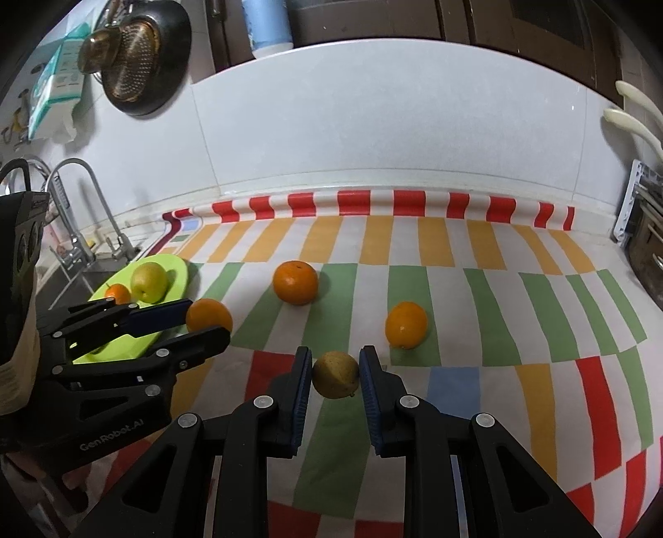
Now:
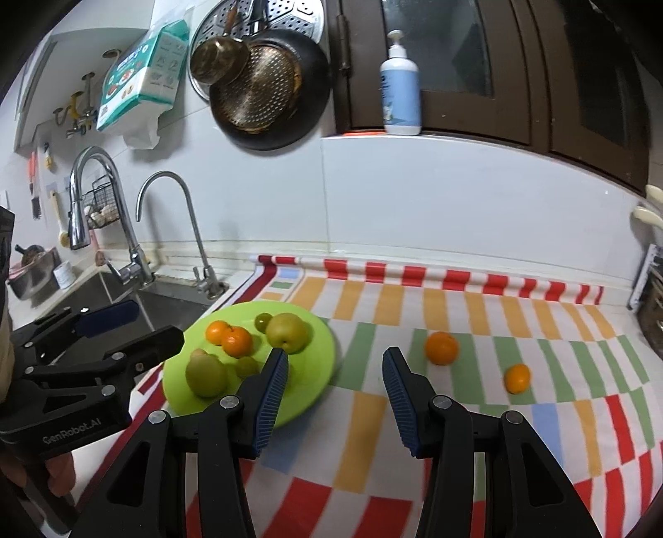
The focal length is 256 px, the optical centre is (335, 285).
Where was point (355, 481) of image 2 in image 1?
hidden
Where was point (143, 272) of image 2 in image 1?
[85, 254]
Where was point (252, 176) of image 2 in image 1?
[146, 139]
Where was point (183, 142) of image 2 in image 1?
[95, 126]
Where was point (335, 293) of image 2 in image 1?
[221, 237]
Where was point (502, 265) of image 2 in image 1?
[418, 178]
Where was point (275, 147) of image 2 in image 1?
[157, 107]
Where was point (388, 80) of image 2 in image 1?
[246, 9]
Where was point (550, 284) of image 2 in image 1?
[490, 199]
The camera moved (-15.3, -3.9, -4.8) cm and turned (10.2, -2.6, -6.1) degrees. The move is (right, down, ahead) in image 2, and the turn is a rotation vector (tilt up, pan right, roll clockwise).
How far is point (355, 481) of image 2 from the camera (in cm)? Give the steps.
In image 1: hidden, so can't triangulate
Depth by eye ≈ 17.1 cm
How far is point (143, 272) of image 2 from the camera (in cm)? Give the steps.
In image 1: (85, 254)
Lens distortion: too large to triangulate
Depth by eye ≈ 52.8 cm
